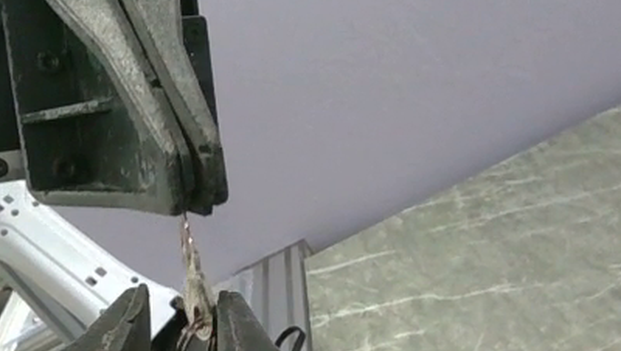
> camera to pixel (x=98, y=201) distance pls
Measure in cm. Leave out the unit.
16.6
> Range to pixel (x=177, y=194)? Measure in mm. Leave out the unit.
129
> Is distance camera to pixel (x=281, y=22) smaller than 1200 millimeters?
yes
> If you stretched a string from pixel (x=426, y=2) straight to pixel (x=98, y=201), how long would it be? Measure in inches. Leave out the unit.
22.5
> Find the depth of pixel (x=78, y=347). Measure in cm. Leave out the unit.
10.1
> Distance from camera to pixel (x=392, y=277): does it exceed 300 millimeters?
yes
